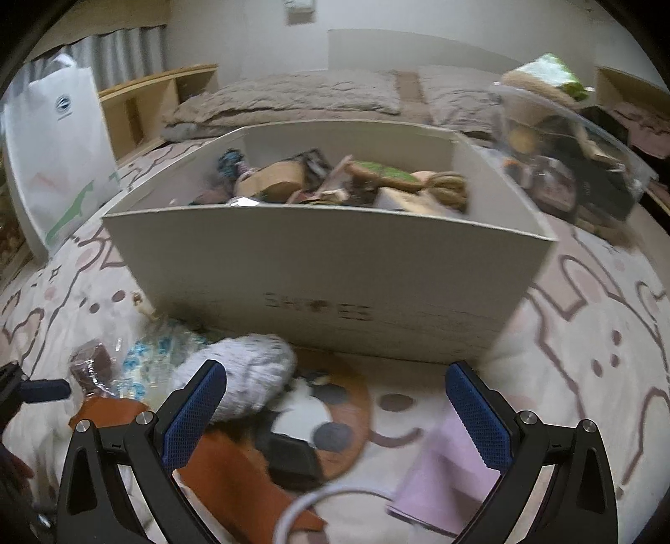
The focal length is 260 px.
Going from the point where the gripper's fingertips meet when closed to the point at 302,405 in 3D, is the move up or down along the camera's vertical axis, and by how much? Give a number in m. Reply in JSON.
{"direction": "down", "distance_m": 0.038}

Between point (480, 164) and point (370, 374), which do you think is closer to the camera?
point (370, 374)

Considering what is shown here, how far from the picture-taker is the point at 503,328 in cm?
13.4

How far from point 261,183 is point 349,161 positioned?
105 mm

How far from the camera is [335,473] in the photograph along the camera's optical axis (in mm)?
121

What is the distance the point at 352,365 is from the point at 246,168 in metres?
0.26

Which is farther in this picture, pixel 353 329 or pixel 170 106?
pixel 170 106

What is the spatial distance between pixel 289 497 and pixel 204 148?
0.34 m

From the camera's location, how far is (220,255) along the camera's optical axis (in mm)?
138

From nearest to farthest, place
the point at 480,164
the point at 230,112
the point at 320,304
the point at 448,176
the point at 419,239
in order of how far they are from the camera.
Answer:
the point at 419,239 → the point at 320,304 → the point at 480,164 → the point at 448,176 → the point at 230,112

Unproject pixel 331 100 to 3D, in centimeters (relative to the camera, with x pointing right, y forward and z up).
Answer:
(-1.7, 62.8, 56.3)

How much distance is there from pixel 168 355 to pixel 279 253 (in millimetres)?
136

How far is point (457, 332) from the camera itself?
0.14m

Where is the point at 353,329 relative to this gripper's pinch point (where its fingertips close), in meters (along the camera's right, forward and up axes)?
(0.009, 0.031, 0.010)

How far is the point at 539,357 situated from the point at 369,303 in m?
0.17

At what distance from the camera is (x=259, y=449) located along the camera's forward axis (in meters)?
0.13

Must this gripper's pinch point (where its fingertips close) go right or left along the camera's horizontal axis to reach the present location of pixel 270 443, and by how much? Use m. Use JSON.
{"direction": "left", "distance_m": 0.037}

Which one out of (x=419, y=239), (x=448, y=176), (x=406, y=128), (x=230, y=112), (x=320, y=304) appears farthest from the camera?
(x=230, y=112)

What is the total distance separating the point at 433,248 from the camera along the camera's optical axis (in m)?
0.11

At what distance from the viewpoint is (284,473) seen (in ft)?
0.34

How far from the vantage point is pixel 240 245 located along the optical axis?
12.9cm

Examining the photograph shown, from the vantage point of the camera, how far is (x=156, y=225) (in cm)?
13.1

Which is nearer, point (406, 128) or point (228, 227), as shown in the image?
point (228, 227)

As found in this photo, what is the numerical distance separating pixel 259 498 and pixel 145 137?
133.4 cm

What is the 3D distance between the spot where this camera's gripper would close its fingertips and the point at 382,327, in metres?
0.04

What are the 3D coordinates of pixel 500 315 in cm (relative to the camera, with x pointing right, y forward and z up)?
(9.4, 12.8, -1.6)

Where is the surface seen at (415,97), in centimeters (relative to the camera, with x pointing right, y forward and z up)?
(28.1, 71.6, 68.6)
